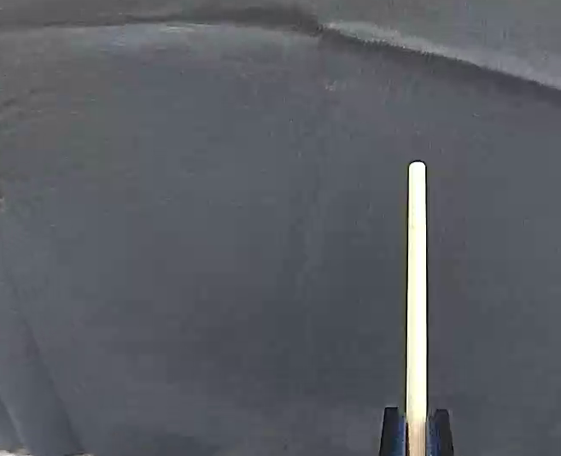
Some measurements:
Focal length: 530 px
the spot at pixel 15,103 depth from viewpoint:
21.9 cm
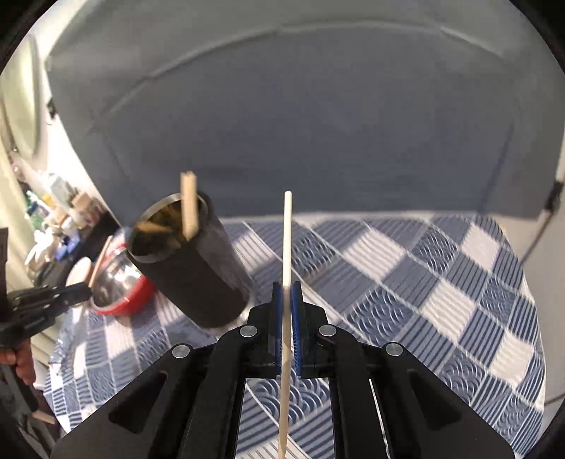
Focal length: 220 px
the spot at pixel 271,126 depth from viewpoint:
28.0 cm
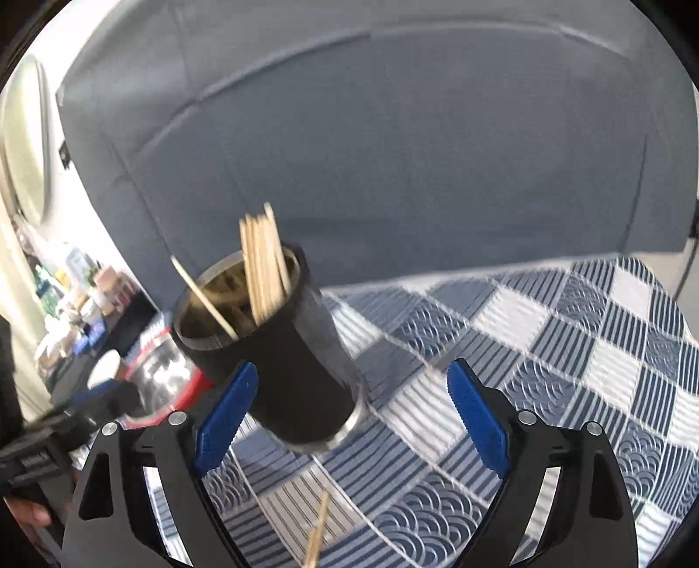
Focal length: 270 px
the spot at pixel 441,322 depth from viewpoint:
30.0 cm
